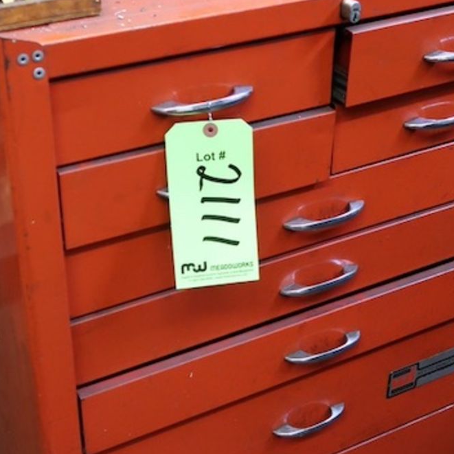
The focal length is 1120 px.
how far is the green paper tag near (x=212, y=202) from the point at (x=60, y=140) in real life Roughly 175 mm.
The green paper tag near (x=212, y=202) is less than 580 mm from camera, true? No.
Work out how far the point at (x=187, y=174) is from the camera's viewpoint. The camera is 1108 mm from the point at (x=187, y=174).
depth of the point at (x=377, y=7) Looks like 1154 mm.
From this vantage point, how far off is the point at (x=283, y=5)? 1098 mm from the camera.
